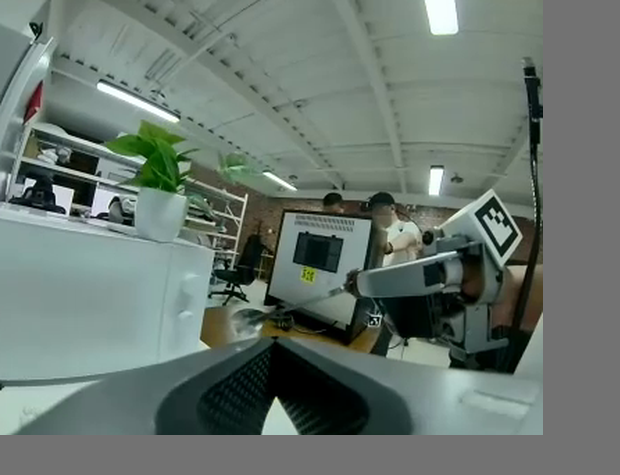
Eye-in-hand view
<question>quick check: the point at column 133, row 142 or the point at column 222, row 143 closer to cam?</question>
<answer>the point at column 133, row 142</answer>
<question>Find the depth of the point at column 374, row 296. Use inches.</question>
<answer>7.0 in</answer>
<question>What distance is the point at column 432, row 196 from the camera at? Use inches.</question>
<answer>152.8 in</answer>
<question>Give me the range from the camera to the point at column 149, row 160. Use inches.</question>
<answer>12.0 in</answer>
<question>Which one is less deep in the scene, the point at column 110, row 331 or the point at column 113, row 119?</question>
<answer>the point at column 110, row 331</answer>
